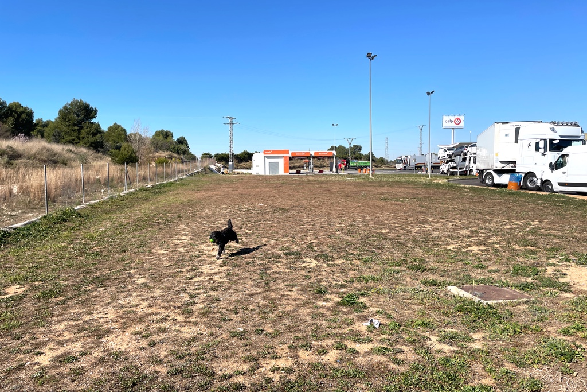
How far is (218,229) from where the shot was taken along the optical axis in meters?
10.2

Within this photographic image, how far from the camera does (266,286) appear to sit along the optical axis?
215 inches

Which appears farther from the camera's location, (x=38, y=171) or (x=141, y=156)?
(x=141, y=156)

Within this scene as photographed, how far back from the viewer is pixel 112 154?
46.1m

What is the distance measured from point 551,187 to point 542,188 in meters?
0.86

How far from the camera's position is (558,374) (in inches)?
121

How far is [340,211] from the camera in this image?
13.6 m

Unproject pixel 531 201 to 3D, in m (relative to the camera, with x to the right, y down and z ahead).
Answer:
(10.35, 0.22, 16.12)

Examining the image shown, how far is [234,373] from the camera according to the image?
3.13 meters

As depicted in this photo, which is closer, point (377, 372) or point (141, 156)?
point (377, 372)

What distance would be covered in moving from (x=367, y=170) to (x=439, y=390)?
54382mm

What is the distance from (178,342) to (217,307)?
3.24ft

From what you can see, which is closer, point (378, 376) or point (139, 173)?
point (378, 376)

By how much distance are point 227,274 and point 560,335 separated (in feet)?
14.5

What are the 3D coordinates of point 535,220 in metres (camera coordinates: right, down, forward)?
(7.22, 0.73, 11.03)

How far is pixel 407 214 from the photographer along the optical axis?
494 inches

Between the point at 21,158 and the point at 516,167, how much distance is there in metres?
33.0

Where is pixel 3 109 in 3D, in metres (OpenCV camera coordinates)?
(-36.36, -10.84, 46.34)

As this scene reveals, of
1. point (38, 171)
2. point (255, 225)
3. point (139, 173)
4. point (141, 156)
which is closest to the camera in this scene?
point (255, 225)

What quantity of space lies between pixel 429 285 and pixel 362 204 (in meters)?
10.4

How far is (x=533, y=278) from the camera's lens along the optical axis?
5660 mm

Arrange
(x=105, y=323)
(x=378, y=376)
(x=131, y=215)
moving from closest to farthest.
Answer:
(x=378, y=376)
(x=105, y=323)
(x=131, y=215)

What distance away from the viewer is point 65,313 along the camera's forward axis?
14.6 feet
